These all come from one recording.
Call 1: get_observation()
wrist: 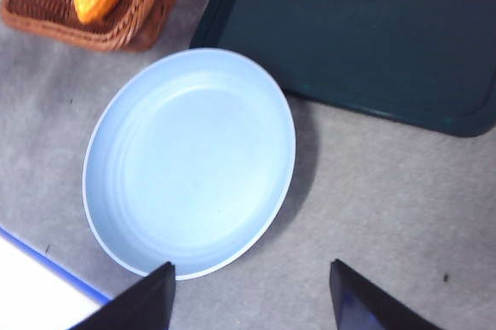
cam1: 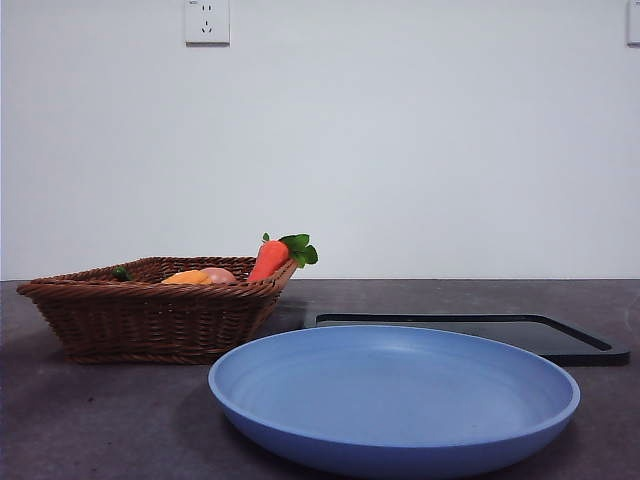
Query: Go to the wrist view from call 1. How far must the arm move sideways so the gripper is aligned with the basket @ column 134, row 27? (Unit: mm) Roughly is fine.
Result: 101 millimeters left.
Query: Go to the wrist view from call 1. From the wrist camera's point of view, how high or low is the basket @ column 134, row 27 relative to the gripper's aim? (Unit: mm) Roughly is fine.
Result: 74 millimeters up.
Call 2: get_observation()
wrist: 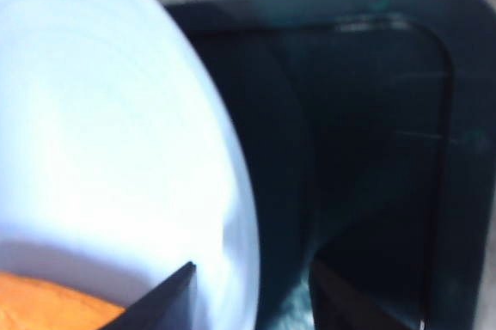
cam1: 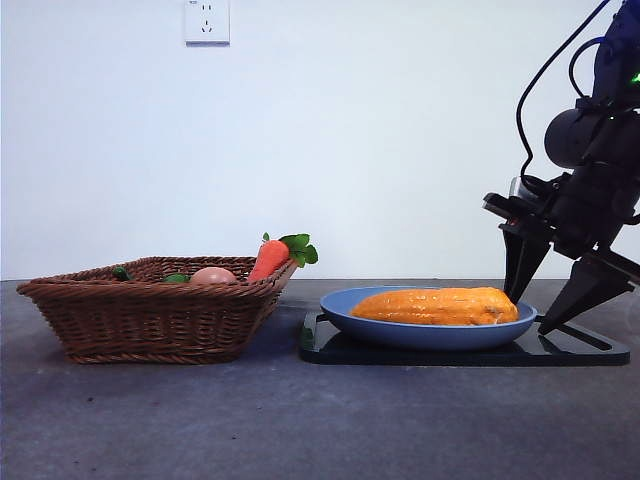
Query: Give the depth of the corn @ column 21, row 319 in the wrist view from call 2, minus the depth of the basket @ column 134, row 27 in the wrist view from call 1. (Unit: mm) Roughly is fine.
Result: -187 millimeters.
